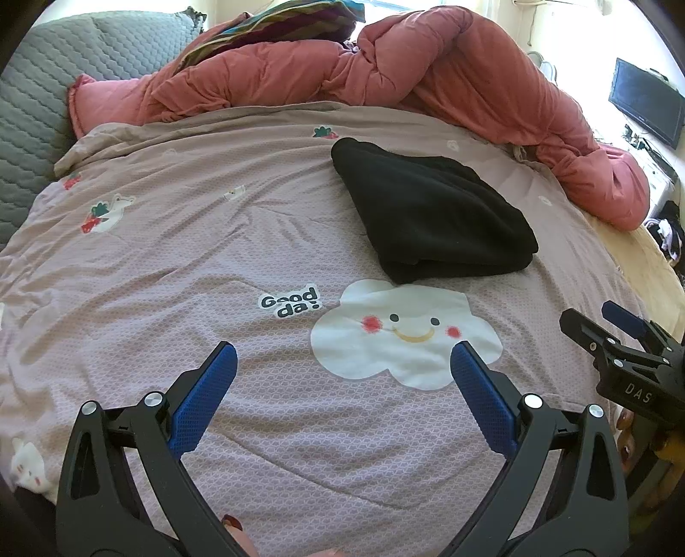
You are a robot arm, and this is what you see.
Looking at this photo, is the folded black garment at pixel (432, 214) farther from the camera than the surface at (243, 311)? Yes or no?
yes

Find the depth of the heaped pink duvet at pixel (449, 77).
approximately 19.4 inches

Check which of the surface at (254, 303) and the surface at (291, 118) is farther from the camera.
the surface at (291, 118)

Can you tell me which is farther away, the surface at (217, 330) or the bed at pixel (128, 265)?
the bed at pixel (128, 265)

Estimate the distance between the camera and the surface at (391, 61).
approximately 17.5 inches

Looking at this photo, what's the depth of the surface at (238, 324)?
approximately 7.2 inches

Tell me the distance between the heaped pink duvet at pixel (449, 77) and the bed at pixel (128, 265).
approximately 29.7 inches

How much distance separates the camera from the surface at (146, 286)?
approximately 7.7 inches

